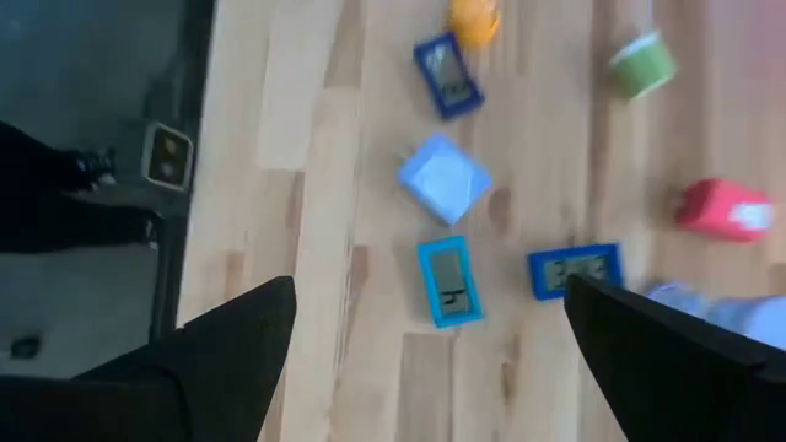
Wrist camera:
[request] With the camera looking straight north, which compass direction, east or west, leads from the red charger near (x=727, y=210) toward the lavender-blue block near (x=446, y=178)? Answer in JSON.
[reply] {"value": "west"}
[request] If a scanner bar swept this photo starting at its right side, which would it pass over later, the red charger near (x=727, y=210) or the lavender-blue block near (x=446, y=178)? Answer in JSON.
[reply] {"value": "the lavender-blue block"}
